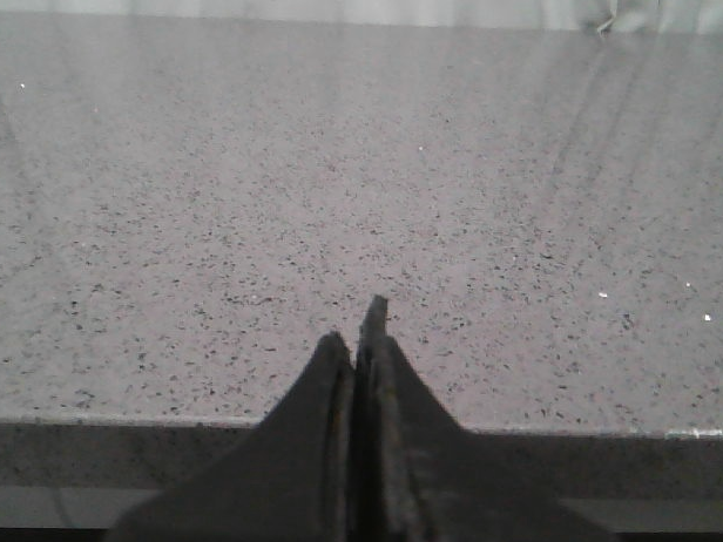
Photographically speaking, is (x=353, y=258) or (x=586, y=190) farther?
(x=586, y=190)

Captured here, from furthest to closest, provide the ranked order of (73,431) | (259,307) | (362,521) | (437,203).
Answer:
(437,203) → (259,307) → (73,431) → (362,521)

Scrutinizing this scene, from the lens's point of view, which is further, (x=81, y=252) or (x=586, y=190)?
(x=586, y=190)

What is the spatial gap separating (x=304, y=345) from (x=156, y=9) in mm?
647

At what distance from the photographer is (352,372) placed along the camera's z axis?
11.4cm

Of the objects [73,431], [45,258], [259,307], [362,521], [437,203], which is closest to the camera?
[362,521]

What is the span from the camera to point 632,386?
0.734 ft

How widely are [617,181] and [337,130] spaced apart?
0.650 ft

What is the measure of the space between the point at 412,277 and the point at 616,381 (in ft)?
0.324

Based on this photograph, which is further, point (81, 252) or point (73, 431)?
point (81, 252)

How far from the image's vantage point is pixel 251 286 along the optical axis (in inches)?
10.57

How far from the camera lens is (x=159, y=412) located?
0.680 feet

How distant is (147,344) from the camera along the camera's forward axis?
9.28 inches

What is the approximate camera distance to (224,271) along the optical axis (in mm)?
277

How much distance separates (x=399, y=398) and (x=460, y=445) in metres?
0.014

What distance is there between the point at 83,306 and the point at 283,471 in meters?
0.220

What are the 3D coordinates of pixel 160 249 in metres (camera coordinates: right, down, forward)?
(-0.102, -0.011, 0.292)

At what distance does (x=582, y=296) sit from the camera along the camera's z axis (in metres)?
0.269

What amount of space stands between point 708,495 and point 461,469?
201 millimetres

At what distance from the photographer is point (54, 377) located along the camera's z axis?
0.220m

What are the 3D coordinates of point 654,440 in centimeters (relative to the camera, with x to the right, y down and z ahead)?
(10.3, 5.9, 20.6)

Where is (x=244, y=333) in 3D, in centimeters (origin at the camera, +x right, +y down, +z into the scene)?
(-4.9, 2.6, 24.2)

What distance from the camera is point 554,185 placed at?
0.363 metres
